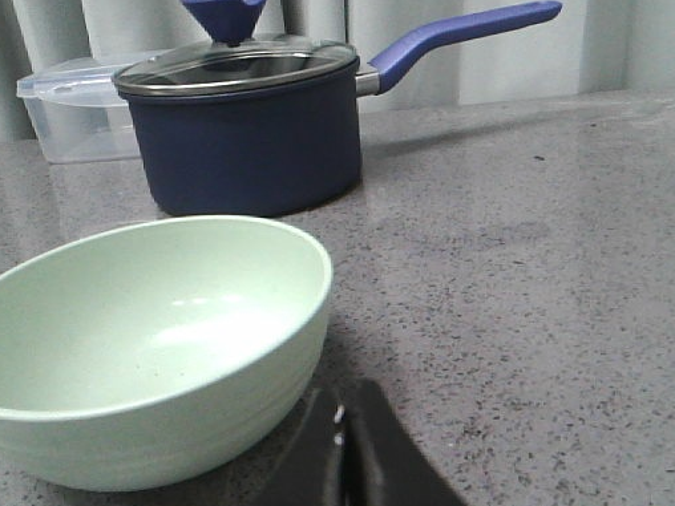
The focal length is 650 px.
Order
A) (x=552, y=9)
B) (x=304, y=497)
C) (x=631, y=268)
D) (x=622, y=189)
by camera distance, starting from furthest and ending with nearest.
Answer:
(x=552, y=9), (x=622, y=189), (x=631, y=268), (x=304, y=497)

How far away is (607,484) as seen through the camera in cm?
20.4

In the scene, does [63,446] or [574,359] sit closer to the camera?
[63,446]

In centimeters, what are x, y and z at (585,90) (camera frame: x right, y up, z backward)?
(24.9, 16.3, -66.2)

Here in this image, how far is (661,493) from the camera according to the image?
0.199m

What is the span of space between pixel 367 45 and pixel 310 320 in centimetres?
50.1

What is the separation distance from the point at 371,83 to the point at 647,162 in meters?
0.204

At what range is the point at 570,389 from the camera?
24.7 cm

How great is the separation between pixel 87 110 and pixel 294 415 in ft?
1.433

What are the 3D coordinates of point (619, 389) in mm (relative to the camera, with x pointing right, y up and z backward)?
(105, -51, -244)

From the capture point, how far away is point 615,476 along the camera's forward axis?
8.13 inches

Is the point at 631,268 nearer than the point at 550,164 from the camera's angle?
Yes

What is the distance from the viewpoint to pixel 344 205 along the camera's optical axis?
0.445 m

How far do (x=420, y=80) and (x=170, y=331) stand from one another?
1.523ft

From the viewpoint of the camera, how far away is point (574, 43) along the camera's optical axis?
0.640 m

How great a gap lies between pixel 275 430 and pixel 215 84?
22.8cm

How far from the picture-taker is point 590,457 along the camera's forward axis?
0.703 ft

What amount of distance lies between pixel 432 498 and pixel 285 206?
0.364 metres

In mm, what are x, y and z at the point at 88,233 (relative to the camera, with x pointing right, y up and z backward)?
(-169, 13, -446)

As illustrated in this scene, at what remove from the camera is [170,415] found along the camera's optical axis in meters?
0.178

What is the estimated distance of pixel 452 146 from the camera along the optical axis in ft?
1.773

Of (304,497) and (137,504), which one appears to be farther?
(137,504)

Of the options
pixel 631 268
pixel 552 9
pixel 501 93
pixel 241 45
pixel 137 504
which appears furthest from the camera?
pixel 501 93
